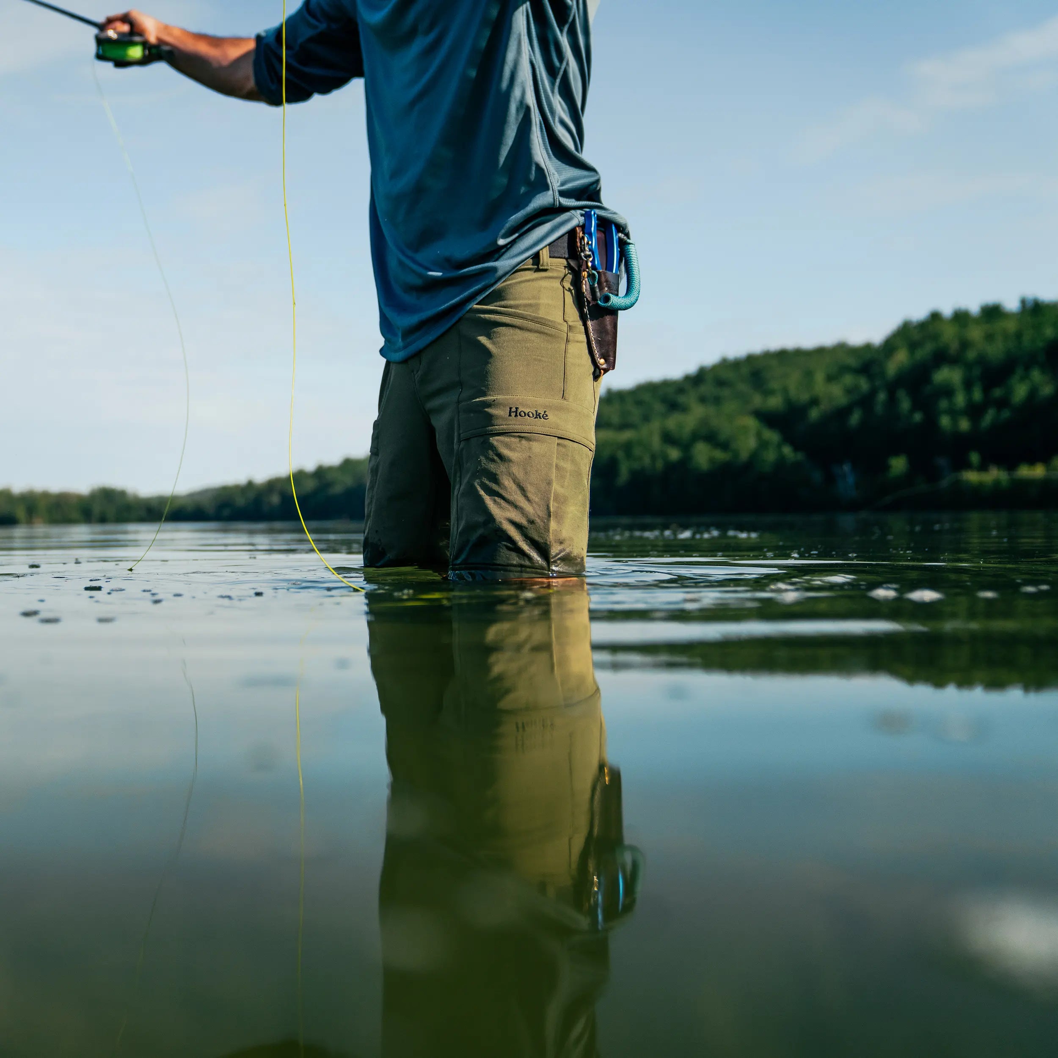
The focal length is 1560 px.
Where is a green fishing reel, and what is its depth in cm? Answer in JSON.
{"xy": [128, 49], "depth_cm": 222.7}
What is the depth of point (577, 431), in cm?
199.8
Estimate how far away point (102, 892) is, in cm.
100.5
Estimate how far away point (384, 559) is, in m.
2.31
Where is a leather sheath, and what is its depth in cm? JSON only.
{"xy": [590, 301], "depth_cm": 202.3}
